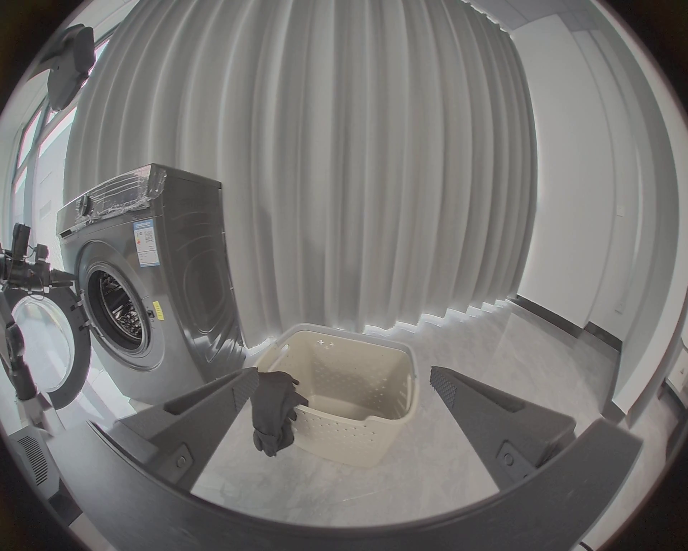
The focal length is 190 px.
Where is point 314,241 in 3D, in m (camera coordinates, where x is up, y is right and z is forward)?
(0.154, -0.135, 0.837)

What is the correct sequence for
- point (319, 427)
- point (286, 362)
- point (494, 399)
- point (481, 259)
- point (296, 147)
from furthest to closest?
point (481, 259), point (296, 147), point (286, 362), point (319, 427), point (494, 399)

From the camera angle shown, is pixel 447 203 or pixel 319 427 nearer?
pixel 319 427

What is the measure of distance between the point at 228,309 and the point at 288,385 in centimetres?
53.9

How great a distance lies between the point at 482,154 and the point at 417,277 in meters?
0.84

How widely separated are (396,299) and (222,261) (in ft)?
2.89

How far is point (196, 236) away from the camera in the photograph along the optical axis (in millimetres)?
475

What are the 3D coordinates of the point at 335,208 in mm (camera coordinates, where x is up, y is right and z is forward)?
(295, -37, 789)

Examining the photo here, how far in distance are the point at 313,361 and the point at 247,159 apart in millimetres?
854

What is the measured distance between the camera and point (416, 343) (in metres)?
1.00

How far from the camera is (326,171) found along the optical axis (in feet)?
2.33

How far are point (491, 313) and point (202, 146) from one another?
2.16 m

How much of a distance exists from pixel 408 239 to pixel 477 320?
0.92m

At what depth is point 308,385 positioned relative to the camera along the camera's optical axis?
2.134 feet

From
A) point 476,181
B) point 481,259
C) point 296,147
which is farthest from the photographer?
point 481,259

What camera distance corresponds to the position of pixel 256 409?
0.32 meters

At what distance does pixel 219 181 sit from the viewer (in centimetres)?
60.1

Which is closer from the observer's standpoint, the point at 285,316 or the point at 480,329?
the point at 285,316

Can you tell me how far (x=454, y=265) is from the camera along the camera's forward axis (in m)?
1.00

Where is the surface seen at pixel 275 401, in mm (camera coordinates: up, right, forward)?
(-256, -140, 320)

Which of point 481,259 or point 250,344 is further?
point 481,259

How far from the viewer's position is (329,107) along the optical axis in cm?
61.0

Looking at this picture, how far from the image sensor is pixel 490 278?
1111 mm
